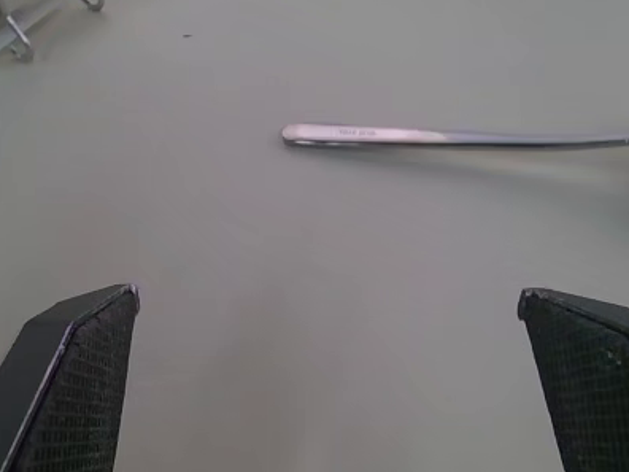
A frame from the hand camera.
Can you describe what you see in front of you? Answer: I see a plain grey surface with a long, slim metal handle running off the right side of the view. My two dark, textured gripper fingers are at the lower left and right. Part of another metallic object shows in the top left corner.
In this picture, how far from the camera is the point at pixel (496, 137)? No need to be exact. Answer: The depth is 23 cm.
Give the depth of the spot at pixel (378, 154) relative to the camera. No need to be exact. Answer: That's 23 cm.
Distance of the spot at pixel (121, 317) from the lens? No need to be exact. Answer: Its depth is about 9 cm.
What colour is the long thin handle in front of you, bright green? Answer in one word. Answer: Silver
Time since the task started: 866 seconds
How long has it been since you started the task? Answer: 866 seconds
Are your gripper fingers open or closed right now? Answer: Open, spread wide apart
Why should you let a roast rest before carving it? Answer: Resting helps the meat hold on to its juices, so less runs out when you slice it.
